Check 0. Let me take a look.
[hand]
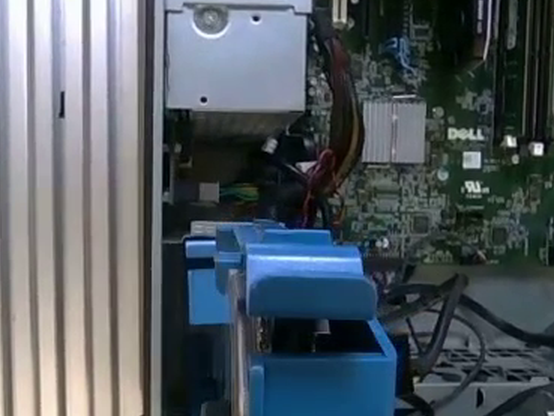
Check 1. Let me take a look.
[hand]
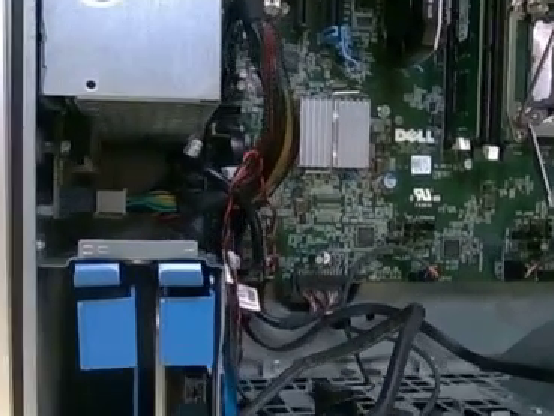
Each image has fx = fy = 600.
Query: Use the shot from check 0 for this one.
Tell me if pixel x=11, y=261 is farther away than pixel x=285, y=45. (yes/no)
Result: Yes
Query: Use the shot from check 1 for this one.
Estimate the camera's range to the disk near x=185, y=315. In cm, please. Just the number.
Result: 21.8
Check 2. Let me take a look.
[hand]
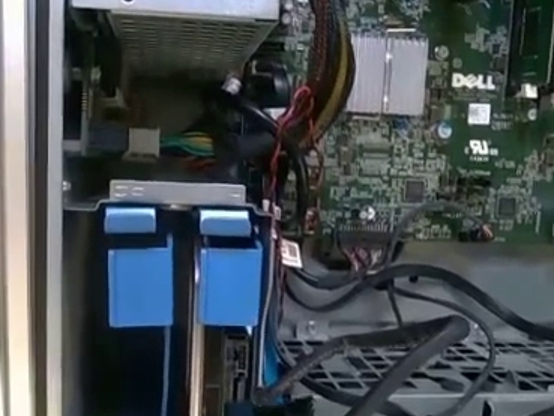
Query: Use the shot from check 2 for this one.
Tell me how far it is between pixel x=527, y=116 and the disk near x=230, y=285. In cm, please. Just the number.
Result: 24.3
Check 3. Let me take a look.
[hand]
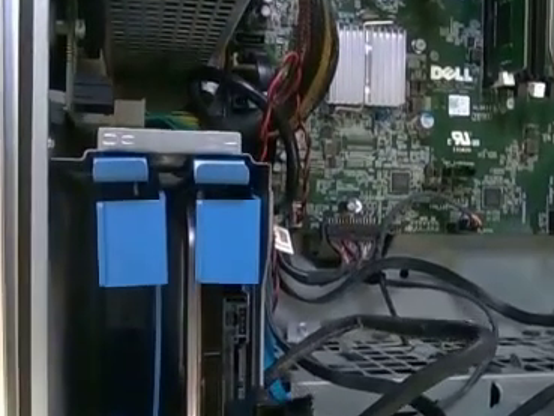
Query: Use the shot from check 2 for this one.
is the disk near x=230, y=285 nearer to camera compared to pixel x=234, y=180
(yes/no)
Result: Yes
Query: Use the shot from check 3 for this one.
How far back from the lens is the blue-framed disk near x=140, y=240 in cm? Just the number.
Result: 17.8
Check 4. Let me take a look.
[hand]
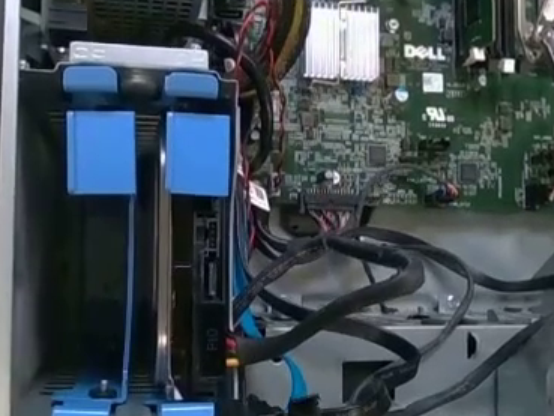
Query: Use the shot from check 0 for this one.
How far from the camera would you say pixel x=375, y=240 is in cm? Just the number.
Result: 42.6
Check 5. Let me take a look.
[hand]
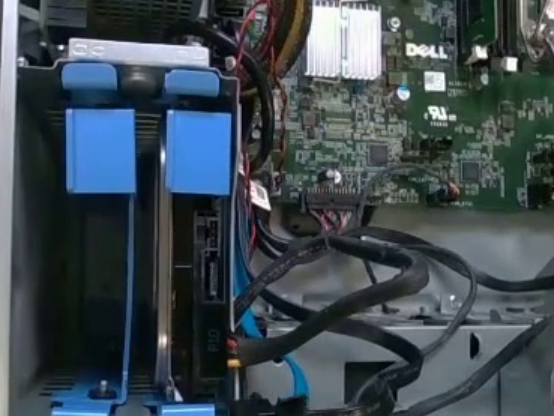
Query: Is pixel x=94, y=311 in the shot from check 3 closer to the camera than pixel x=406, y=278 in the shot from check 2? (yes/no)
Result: Yes
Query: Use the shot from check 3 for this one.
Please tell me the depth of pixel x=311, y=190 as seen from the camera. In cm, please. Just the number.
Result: 33.4
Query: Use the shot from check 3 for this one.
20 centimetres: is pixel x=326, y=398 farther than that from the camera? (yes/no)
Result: Yes
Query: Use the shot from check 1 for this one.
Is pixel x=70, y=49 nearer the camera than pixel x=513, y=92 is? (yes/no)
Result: Yes
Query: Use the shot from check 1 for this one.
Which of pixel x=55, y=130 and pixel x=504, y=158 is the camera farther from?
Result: pixel x=504, y=158
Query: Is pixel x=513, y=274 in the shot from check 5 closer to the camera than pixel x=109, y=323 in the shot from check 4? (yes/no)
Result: No
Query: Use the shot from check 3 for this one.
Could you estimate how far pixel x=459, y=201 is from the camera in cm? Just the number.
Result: 35.8
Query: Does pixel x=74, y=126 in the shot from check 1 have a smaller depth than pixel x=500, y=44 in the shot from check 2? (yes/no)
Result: Yes
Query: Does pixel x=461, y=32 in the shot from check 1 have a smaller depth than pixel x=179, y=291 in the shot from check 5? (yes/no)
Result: No
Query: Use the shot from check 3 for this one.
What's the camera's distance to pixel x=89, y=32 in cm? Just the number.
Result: 20.4
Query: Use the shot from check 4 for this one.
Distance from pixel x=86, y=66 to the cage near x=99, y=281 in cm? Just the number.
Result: 16.7
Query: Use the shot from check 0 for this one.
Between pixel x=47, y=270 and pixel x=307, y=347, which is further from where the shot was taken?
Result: pixel x=47, y=270
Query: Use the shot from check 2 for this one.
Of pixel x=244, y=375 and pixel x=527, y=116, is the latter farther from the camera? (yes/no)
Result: Yes
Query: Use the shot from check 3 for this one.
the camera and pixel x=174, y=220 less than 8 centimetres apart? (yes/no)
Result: No
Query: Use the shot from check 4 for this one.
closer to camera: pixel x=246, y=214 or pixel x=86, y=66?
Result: pixel x=86, y=66
